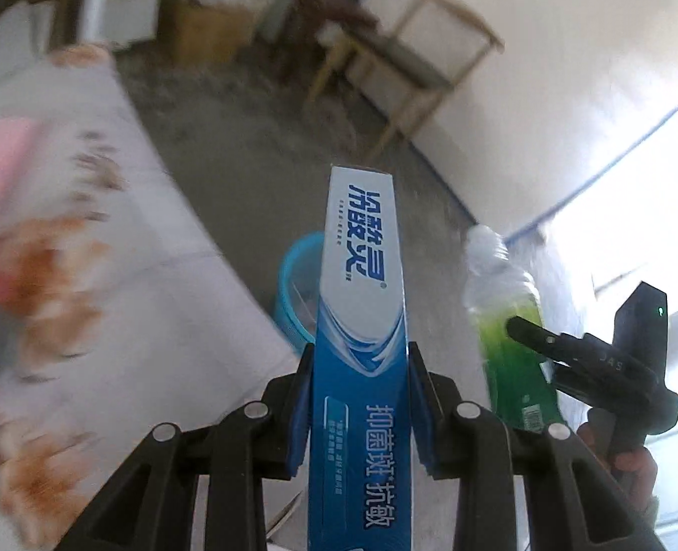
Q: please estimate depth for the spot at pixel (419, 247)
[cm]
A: I'd estimate 103.1 centimeters.
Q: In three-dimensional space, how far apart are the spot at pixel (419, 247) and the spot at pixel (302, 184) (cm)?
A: Around 44.8 centimeters.
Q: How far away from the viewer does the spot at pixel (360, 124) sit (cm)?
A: Estimated at 123.2 centimeters.
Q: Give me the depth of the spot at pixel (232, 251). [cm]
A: Close to 70.9 centimeters.
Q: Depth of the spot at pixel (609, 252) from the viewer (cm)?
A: Approximately 179.2 centimeters.
